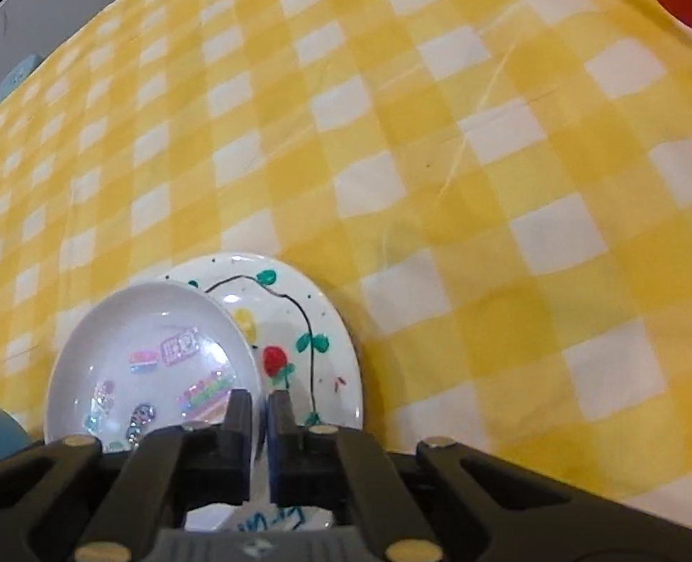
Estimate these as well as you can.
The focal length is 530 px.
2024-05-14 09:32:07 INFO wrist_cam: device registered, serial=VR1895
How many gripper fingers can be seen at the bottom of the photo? Two gripper fingers can be seen.
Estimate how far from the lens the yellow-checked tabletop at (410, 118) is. Looking through the camera, the yellow-checked tabletop at (410, 118) is about 9.3 in away.
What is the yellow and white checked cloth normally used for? It is normally used to cover and protect a table.
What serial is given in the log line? The serial in the log line is VR1895.
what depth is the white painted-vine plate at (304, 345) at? The camera sees the white painted-vine plate at (304, 345) at a depth of 7.6 in.
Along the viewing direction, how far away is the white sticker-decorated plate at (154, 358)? Relative to the camera, the white sticker-decorated plate at (154, 358) sits at a depth of 6.5 in.
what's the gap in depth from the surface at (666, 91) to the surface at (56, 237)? The offset in depth of the surface at (56, 237) relative to the surface at (666, 91) is 5.8 in.
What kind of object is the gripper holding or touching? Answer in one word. Plate
